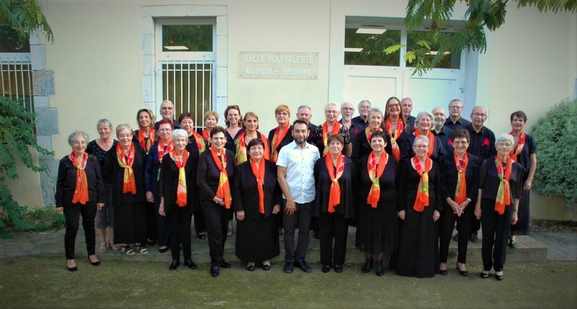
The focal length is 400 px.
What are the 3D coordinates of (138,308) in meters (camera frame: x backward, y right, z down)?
(-3.91, -1.46, 1.50)

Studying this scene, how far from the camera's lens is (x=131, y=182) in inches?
195

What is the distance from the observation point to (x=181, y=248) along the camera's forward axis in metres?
5.32

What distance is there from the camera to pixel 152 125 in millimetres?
5535

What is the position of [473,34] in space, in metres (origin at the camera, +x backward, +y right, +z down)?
(-2.96, 1.36, -0.89)

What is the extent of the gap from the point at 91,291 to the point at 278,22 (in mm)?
5059

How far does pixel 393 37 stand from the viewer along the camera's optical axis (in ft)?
25.1

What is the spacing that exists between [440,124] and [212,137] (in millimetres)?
2931

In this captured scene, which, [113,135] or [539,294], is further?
[113,135]

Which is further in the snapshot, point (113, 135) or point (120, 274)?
point (113, 135)

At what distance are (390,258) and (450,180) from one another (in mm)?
1259

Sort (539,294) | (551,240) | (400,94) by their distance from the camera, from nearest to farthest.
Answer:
(539,294) → (551,240) → (400,94)

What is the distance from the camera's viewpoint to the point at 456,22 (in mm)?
7160

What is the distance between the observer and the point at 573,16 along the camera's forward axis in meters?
7.11

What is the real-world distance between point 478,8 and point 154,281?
4.15 metres

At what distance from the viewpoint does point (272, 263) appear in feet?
16.7

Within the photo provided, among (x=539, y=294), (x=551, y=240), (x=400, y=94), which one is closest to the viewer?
(x=539, y=294)

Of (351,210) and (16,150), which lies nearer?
(351,210)

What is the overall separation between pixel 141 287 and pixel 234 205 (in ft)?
4.42

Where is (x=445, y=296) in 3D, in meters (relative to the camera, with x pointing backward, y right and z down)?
(-4.23, 1.66, 1.49)

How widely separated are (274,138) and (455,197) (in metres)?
2.34

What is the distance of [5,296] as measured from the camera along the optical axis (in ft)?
13.8

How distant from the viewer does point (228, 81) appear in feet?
23.4
